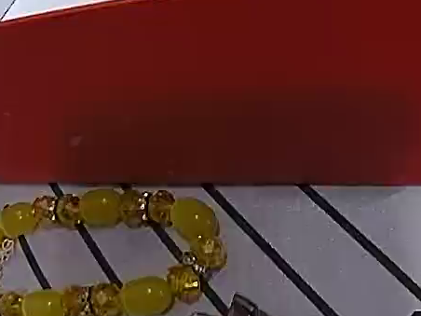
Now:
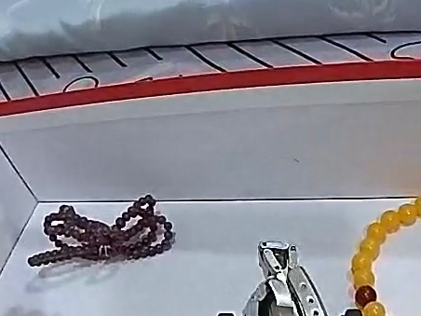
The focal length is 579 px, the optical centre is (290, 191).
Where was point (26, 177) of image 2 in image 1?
out of view
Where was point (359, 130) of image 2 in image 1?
out of view
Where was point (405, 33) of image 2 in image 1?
out of view
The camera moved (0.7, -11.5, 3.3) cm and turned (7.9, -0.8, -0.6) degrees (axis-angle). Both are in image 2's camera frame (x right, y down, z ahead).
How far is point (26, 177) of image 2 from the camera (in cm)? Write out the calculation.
In image 1: out of view, so can't triangulate
Depth by eye ≈ 26.5 cm
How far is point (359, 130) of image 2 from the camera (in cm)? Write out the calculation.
In image 1: out of view, so can't triangulate
Depth by eye ≈ 20.9 cm
